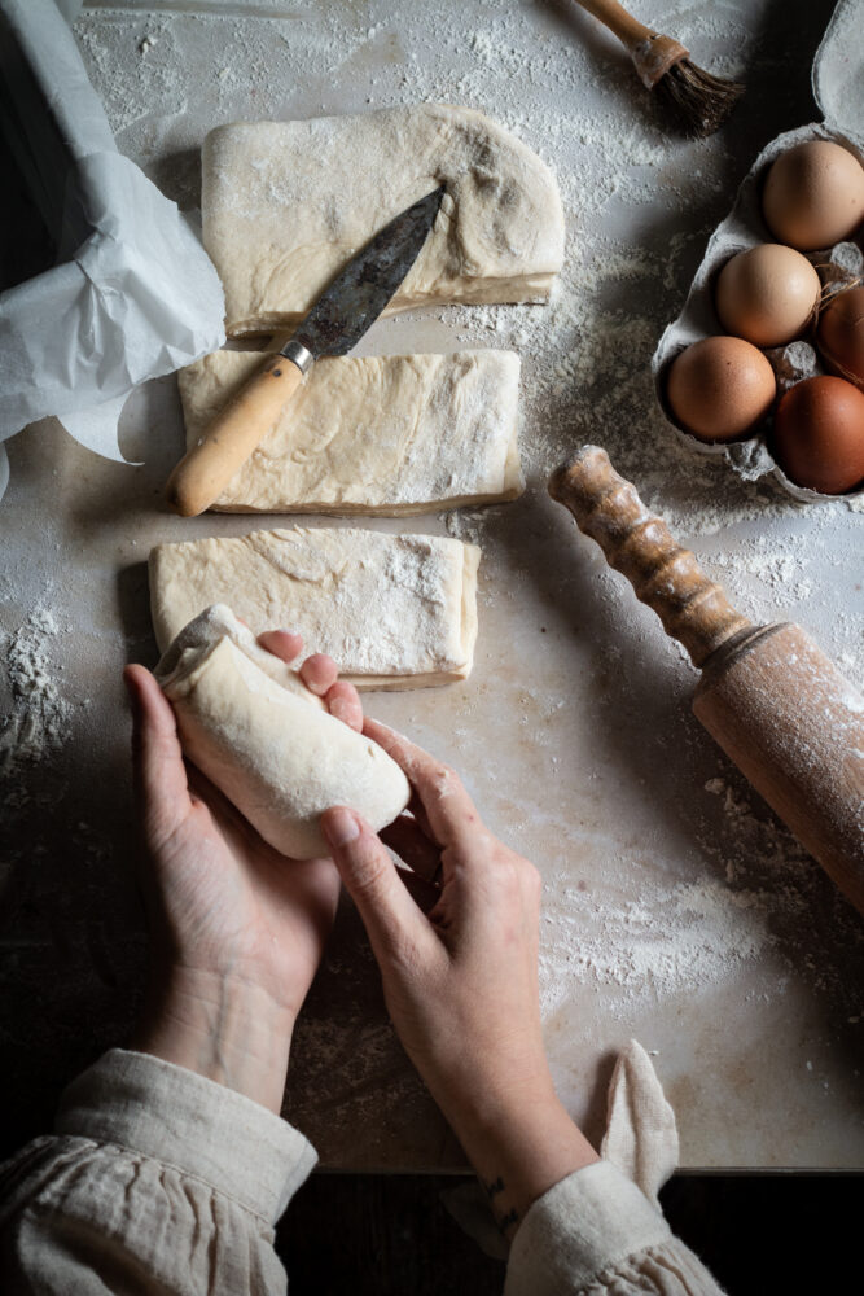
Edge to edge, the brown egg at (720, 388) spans 4.4 cm.
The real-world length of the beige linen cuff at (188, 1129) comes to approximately 9.1 cm.
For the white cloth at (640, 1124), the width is 2.7 cm.
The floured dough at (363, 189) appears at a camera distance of 62.1 cm.
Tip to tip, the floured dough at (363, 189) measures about 16.0 cm.
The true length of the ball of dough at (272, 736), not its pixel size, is 10.2 cm.
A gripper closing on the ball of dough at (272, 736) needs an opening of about 4.9 cm.
